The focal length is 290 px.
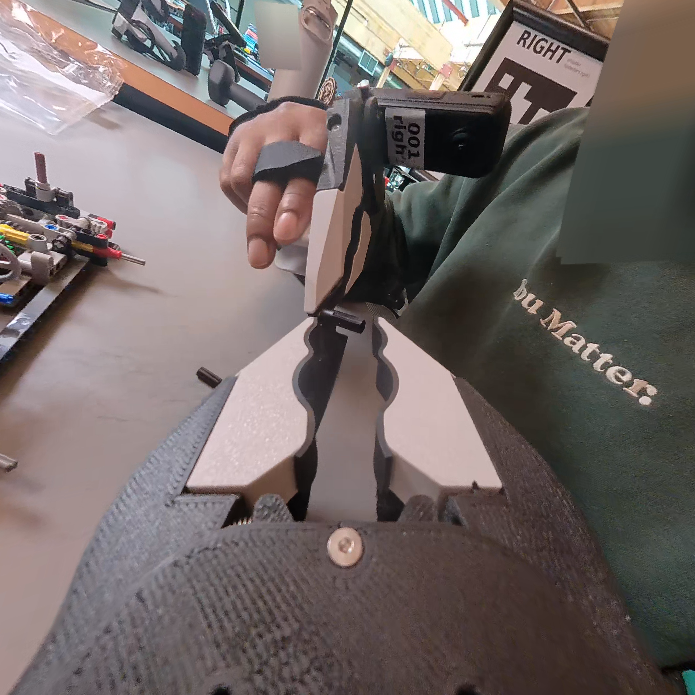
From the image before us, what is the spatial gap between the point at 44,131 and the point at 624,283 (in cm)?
56.8

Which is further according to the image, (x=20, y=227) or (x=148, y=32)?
(x=148, y=32)

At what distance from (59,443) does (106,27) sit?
0.89m

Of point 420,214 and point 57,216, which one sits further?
point 420,214

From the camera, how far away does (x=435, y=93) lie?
0.630 ft

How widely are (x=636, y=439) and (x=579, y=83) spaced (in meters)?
0.64

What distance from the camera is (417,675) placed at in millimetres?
38

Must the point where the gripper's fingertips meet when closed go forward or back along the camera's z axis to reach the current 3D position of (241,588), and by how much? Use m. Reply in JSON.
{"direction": "back", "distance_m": 0.107}

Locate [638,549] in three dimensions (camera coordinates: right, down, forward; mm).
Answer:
(160, 111, 160)

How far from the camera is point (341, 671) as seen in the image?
3.8 centimetres

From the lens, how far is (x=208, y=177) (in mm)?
458

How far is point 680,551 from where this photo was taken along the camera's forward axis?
0.492ft

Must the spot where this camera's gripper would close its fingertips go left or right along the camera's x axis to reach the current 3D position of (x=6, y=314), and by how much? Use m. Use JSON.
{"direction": "left", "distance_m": 0.196}

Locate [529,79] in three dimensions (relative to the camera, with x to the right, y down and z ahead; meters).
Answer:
(0.330, -0.487, 0.530)

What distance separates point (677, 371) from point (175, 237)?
407mm

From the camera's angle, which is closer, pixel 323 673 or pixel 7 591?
pixel 323 673

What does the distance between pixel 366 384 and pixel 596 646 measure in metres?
0.24

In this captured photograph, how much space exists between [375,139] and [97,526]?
0.26 meters

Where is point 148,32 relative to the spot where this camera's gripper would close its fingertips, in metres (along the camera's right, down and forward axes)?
(-0.384, -0.596, 0.412)

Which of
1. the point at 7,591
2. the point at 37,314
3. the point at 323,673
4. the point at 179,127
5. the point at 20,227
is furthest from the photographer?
the point at 179,127

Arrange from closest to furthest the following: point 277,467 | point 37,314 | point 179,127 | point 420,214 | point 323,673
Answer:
point 323,673, point 277,467, point 37,314, point 420,214, point 179,127

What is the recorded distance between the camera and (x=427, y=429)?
7.7 centimetres

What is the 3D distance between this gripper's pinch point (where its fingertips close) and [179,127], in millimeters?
634

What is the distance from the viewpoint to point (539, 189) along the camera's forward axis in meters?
0.26

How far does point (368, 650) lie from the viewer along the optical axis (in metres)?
0.04

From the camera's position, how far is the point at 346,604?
4.4 centimetres

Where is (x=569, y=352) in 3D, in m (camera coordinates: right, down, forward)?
(0.151, 0.003, 0.199)
